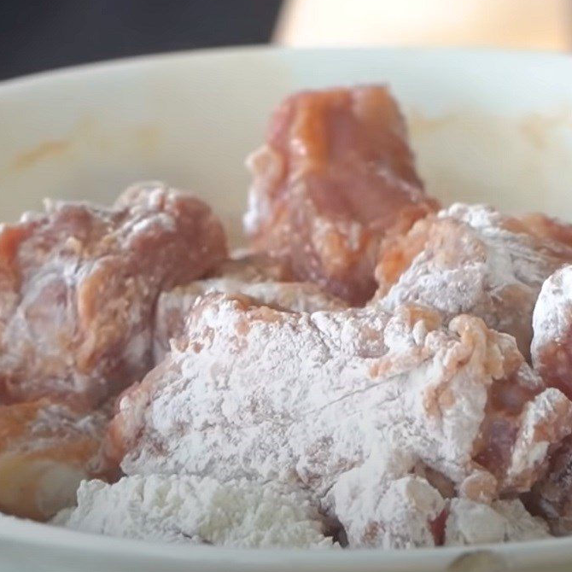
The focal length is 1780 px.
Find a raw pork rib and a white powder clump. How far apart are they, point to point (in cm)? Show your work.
Raw pork rib: at (76, 296), depth ≈ 30.5 cm
White powder clump: at (198, 513), depth ≈ 25.6 cm
Gap in the image plane ≈ 3.7 cm
Depth gap = 30.5 − 25.6 = 4.9 cm
Straight-line distance = √(gap in the image plane² + depth gap²) = √(3.7² + 4.9²) = 6.1 cm
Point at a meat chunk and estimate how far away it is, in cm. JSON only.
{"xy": [335, 397], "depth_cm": 26.4}
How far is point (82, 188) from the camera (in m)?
0.381
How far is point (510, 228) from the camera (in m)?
0.299
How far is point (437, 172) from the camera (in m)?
0.396
